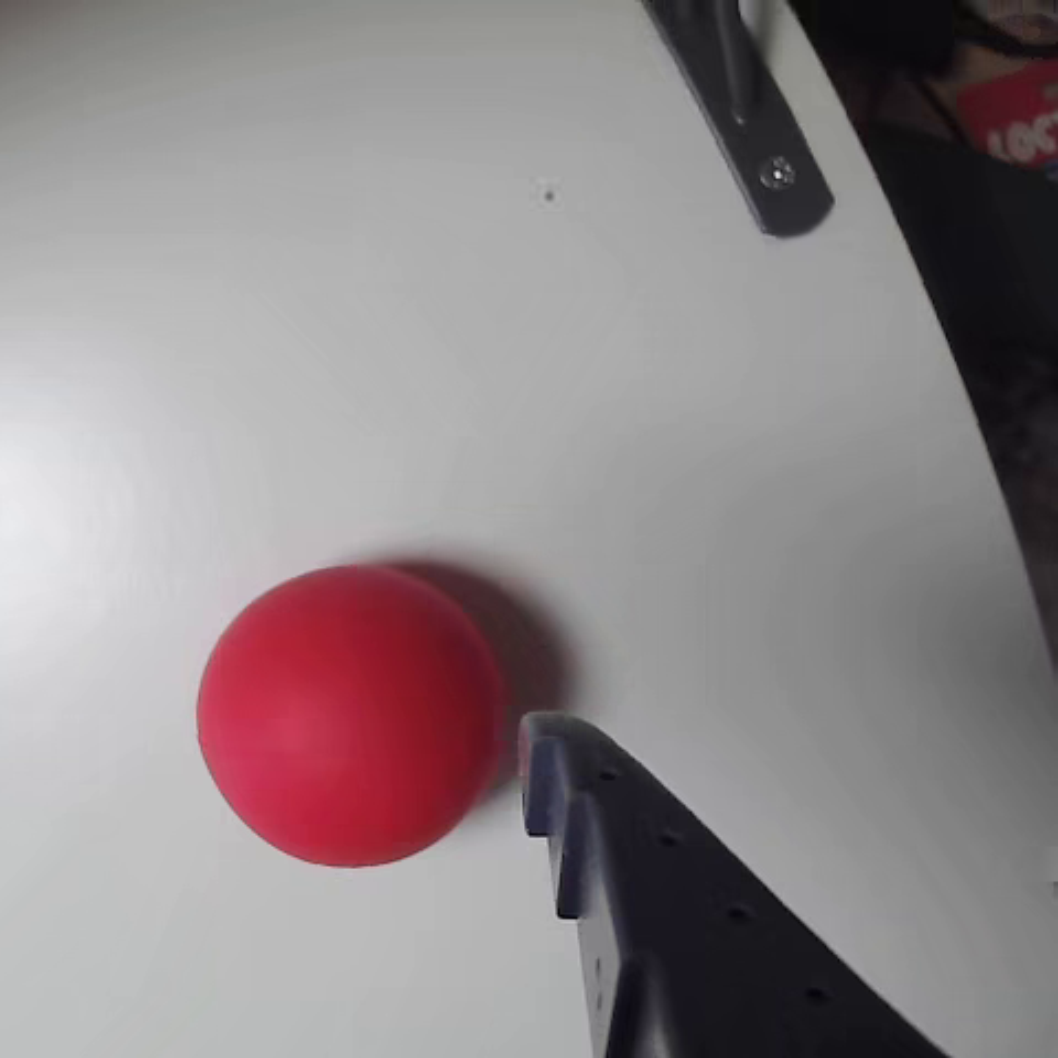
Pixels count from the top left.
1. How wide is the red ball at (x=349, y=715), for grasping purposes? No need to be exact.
57 mm
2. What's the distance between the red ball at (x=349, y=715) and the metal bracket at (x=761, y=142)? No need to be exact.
149 mm
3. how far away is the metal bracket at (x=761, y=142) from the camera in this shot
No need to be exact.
244 mm
